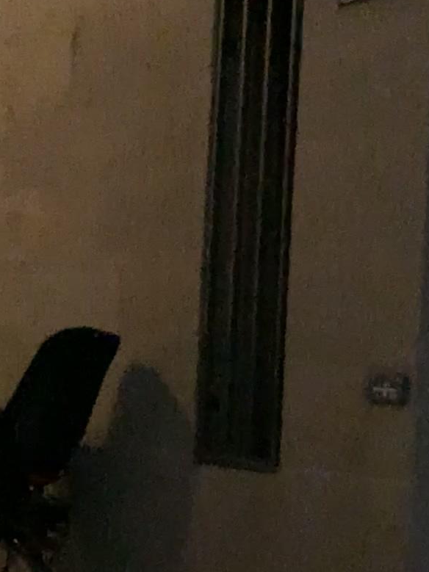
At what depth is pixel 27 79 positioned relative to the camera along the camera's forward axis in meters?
4.14

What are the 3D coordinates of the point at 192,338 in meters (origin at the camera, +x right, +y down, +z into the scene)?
(-0.07, 0.16, 3.46)

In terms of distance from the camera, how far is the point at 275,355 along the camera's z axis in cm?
316

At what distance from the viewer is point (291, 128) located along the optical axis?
10.4 feet

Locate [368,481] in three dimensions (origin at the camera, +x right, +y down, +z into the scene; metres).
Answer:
(0.38, 0.48, 2.84)

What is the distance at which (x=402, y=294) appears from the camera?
9.39ft

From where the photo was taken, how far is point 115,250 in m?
3.70

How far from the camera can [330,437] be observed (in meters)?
2.96

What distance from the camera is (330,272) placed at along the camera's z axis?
2994 mm

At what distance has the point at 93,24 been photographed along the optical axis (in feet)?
12.7

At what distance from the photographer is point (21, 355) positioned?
13.4 feet
